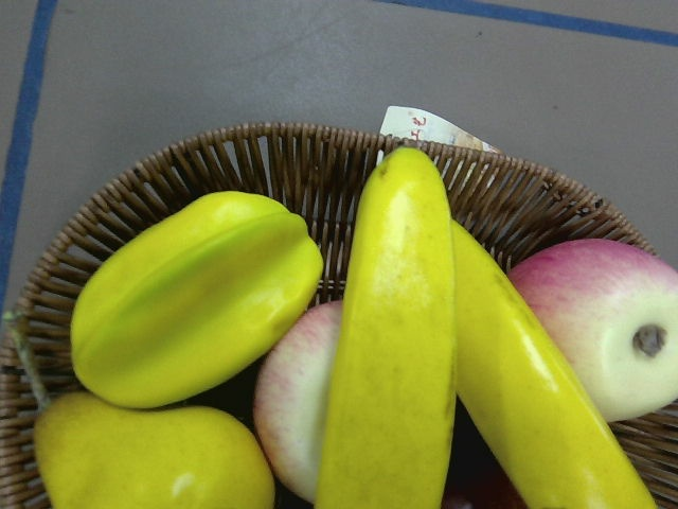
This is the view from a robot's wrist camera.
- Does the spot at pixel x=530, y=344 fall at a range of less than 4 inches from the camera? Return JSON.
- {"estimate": false}
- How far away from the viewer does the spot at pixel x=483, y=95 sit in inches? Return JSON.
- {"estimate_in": 11.5}
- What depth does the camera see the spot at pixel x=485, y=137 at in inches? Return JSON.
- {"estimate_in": 11.3}
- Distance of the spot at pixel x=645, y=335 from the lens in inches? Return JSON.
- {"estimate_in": 7.4}
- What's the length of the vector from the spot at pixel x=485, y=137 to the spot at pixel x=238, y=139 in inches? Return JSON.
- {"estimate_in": 5.9}
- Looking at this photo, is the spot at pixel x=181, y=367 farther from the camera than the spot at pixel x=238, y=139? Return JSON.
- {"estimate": false}
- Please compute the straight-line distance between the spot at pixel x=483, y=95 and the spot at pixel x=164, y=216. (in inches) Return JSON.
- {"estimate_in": 7.7}
